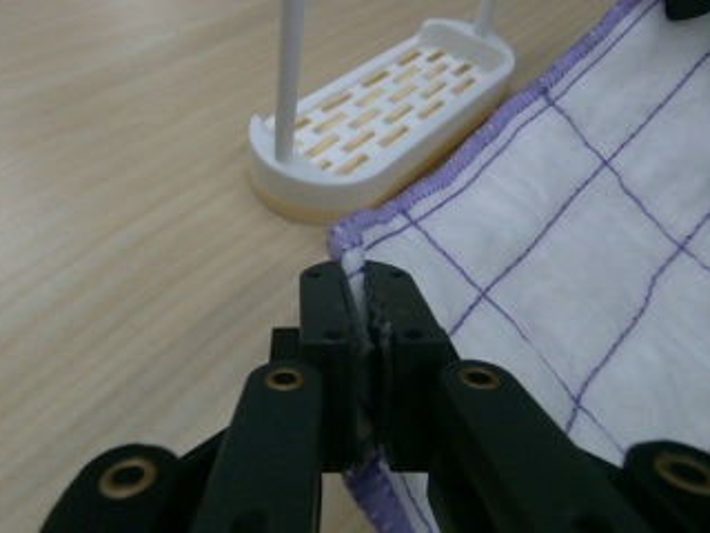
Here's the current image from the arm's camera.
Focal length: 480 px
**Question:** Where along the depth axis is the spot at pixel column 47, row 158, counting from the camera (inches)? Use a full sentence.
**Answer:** From the lens, the spot at pixel column 47, row 158 is about 8.3 inches away.

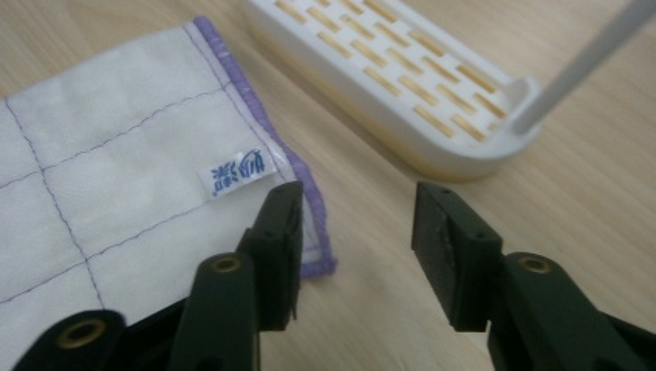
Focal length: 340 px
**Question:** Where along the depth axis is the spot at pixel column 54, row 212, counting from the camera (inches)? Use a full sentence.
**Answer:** From the lens, the spot at pixel column 54, row 212 is about 5.6 inches away.

